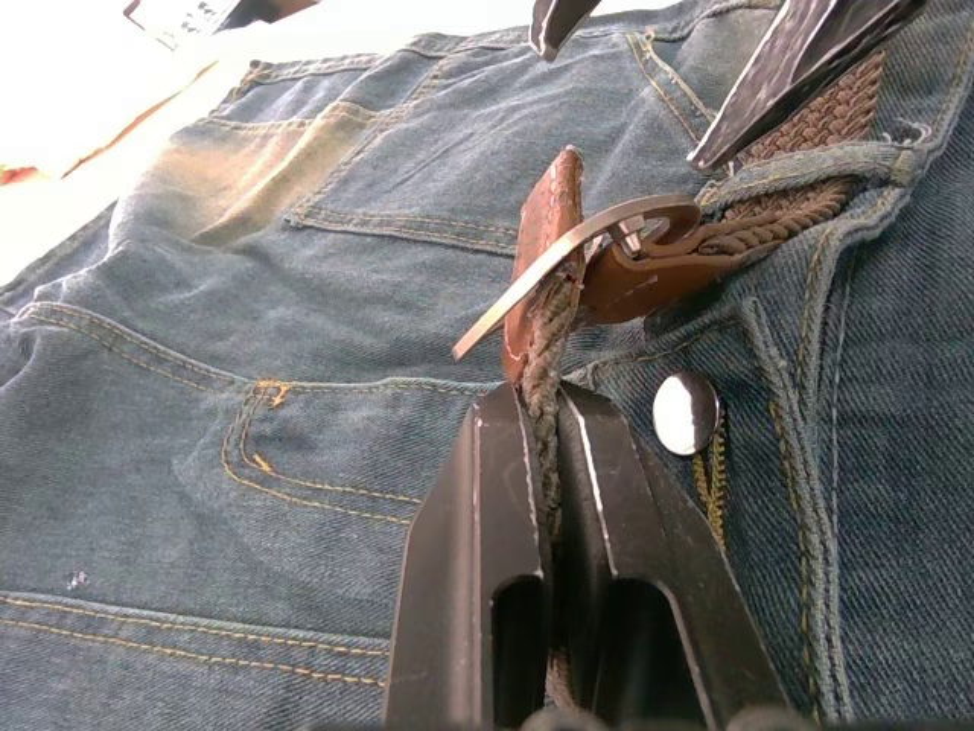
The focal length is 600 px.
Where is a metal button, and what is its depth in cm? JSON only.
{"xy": [685, 410], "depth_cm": 11.3}
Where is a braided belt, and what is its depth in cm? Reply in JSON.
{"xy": [824, 122], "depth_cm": 15.0}
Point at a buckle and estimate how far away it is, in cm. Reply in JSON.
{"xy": [566, 247], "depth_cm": 8.8}
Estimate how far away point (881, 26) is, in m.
0.09
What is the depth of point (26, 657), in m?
0.16
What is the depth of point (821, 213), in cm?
12.7
